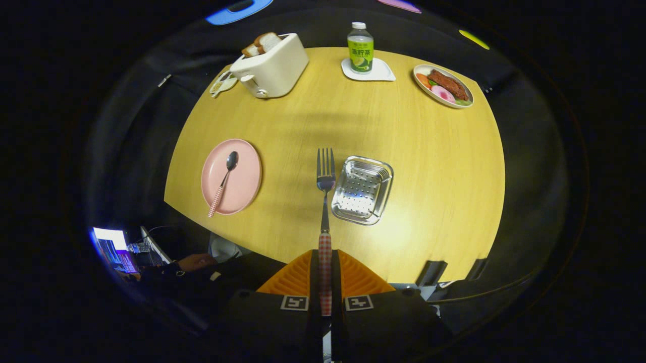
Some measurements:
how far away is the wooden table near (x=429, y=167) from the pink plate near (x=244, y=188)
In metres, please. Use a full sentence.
The actual distance between the pink plate near (x=244, y=188) and the wooden table near (x=429, y=167) is close to 0.410 metres.

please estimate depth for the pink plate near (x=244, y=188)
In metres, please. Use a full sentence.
The pink plate near (x=244, y=188) is at a depth of 0.354 metres.

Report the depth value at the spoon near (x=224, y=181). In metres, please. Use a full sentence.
In this image, the depth of the spoon near (x=224, y=181) is roughly 0.363 metres.

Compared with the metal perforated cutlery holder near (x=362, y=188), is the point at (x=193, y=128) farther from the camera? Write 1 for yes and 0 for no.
1

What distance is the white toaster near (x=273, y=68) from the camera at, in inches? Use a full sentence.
The z-distance from the camera to the white toaster near (x=273, y=68) is 10.1 inches.

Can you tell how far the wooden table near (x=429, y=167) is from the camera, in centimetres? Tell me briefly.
The depth of the wooden table near (x=429, y=167) is 28.9 centimetres.

